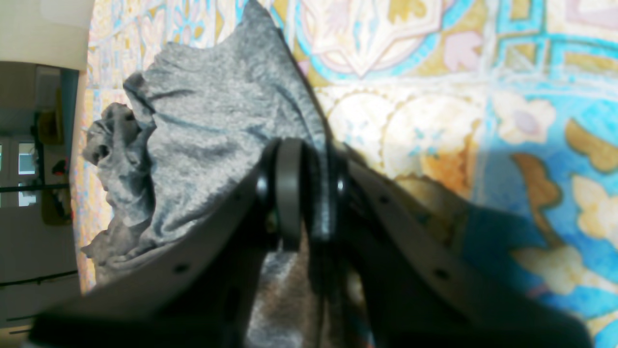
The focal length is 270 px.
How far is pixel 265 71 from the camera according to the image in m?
0.125

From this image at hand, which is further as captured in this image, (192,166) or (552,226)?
(192,166)

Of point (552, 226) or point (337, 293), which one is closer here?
point (552, 226)

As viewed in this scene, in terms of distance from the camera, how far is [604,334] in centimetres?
6.6

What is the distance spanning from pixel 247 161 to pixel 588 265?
13.0 cm

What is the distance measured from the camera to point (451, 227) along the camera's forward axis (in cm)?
8.9

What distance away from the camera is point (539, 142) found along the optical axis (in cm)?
7.3

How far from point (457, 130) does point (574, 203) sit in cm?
3.5

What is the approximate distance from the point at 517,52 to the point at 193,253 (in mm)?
102

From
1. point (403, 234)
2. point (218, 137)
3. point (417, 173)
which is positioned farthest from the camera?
point (218, 137)

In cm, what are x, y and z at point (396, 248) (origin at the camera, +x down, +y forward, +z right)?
(1.8, 6.4, 2.1)

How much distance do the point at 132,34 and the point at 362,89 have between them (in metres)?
0.316

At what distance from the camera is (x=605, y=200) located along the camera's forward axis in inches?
2.56

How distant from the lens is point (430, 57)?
90mm

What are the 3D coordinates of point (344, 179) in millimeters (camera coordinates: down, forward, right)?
(2, 89, 12)

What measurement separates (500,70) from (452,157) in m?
0.029

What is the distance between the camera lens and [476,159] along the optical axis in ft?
0.273

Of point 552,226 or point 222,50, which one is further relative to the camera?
point 222,50

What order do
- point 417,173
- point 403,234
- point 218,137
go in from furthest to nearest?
point 218,137 > point 417,173 > point 403,234

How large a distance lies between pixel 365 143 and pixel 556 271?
0.231ft

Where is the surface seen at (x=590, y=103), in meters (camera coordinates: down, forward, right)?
(-0.018, 0.066, 0.071)

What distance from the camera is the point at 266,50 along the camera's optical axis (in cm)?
12.4

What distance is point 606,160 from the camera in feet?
0.211
